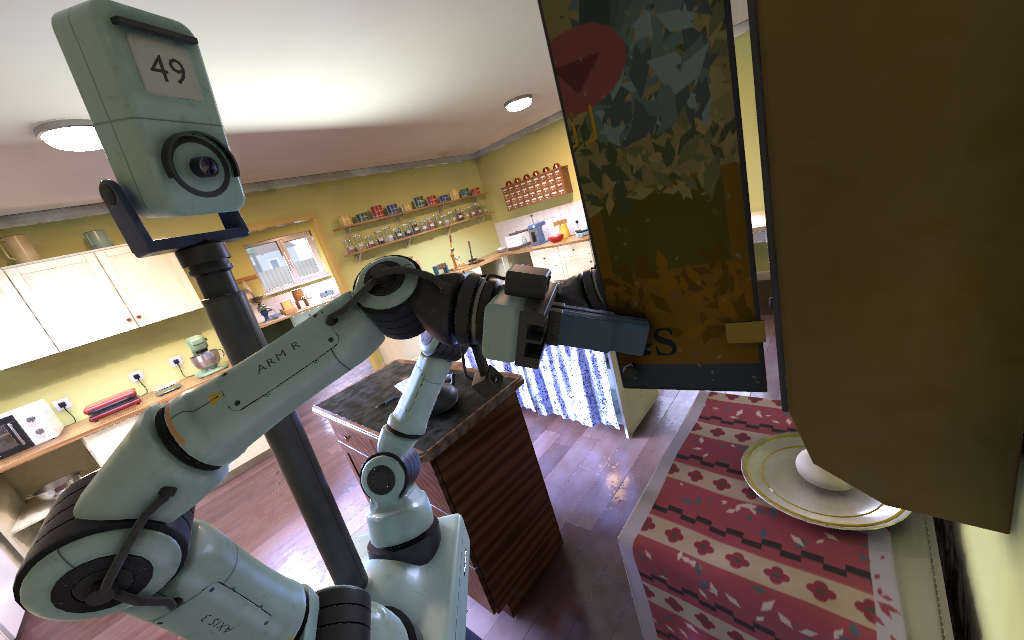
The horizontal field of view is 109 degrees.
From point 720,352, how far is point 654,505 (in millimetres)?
283

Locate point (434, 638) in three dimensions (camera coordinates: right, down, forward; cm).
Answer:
(-13.1, 53.7, 62.2)

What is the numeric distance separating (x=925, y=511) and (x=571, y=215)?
5408mm

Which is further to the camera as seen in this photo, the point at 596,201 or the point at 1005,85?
the point at 596,201

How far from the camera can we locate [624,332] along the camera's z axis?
313 millimetres

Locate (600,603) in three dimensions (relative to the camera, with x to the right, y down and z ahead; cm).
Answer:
(34.9, 111.7, 145.3)

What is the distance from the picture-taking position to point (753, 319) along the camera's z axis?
0.931 ft

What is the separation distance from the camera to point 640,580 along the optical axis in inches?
18.00

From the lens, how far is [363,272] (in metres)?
0.339

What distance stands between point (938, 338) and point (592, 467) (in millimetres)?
2136

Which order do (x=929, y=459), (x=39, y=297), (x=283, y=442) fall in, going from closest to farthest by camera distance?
(x=929, y=459), (x=283, y=442), (x=39, y=297)

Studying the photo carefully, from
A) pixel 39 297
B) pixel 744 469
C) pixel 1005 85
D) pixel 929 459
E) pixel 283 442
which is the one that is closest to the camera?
pixel 1005 85

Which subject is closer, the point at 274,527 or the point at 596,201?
the point at 596,201

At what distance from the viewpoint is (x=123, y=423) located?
2.760 m

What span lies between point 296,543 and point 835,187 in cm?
293.2

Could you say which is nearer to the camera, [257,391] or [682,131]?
[682,131]

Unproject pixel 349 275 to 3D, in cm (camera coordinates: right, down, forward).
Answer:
(-202.6, -55.5, 460.0)

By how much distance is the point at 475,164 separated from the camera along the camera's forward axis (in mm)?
6119

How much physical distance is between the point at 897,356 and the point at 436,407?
1247mm

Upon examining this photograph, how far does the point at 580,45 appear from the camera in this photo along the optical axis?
270 mm

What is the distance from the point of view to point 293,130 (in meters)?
2.779

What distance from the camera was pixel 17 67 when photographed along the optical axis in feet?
4.509

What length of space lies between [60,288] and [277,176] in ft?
6.366
